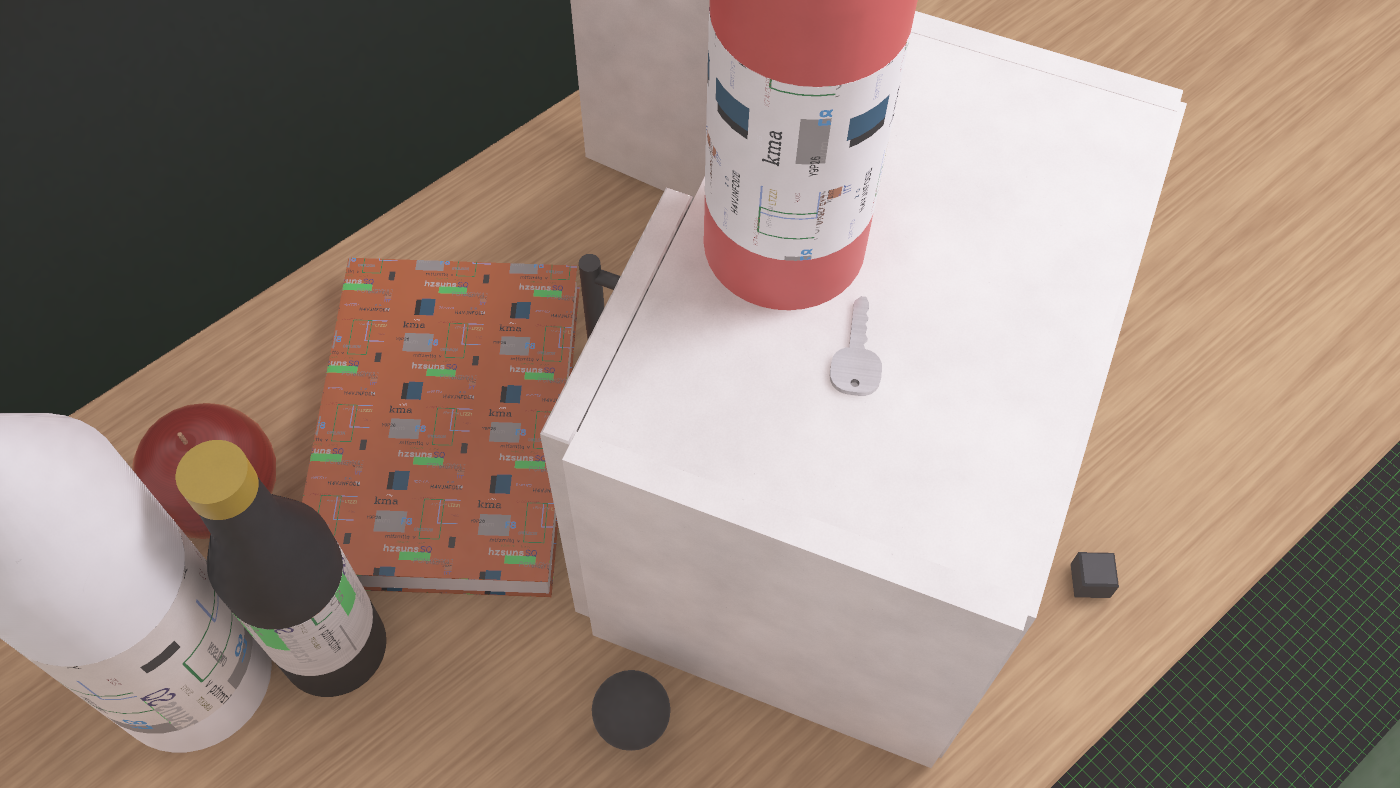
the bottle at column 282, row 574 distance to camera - 63.4 cm
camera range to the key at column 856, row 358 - 60.7 cm
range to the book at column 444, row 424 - 82.1 cm
